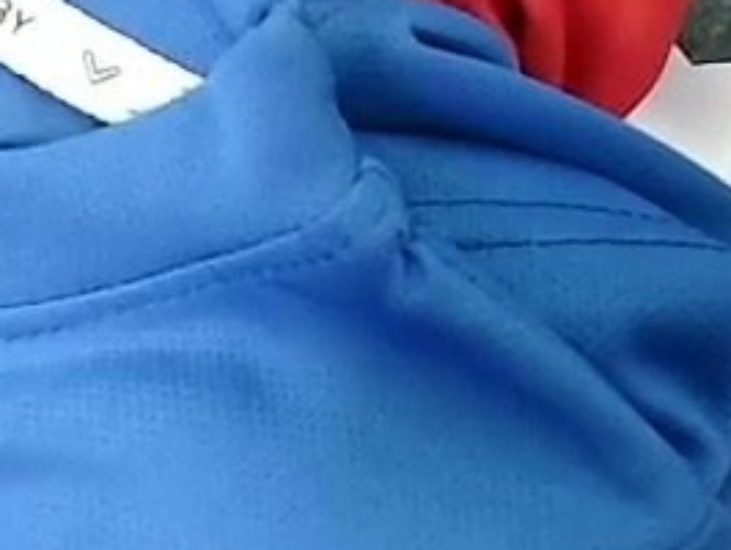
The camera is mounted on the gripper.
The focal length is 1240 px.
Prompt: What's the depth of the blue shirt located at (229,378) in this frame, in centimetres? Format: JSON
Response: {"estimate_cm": 15.2}

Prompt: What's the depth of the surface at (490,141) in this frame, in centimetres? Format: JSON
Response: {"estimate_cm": 16.4}

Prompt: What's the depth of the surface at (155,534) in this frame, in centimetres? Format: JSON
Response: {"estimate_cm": 14.9}

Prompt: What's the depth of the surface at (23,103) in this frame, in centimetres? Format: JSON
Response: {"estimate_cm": 15.4}

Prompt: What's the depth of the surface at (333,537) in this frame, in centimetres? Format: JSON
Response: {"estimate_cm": 14.6}

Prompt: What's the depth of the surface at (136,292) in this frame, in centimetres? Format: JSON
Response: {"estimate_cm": 15.3}

